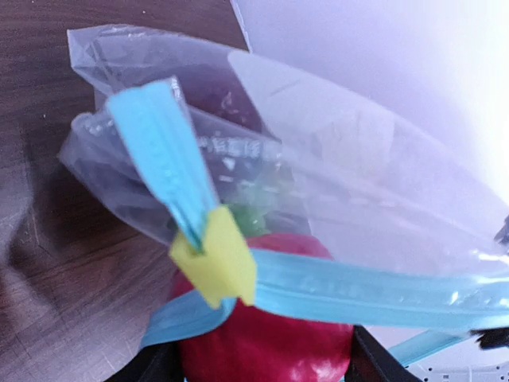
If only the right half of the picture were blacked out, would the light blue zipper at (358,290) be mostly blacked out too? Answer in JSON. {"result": "yes"}
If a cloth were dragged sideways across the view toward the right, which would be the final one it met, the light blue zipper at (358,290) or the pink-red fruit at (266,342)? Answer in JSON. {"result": "the light blue zipper"}
